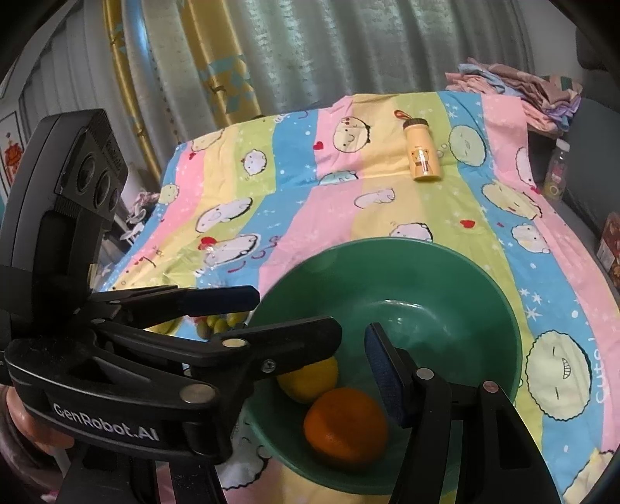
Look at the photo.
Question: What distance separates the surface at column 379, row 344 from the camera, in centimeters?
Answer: I'd estimate 9.4 centimeters.

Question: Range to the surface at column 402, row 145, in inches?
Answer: The depth is 17.8 inches.

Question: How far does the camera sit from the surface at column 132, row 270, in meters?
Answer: The depth is 0.439 meters.

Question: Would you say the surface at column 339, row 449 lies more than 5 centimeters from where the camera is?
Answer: Yes

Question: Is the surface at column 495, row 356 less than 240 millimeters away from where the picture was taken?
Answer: Yes

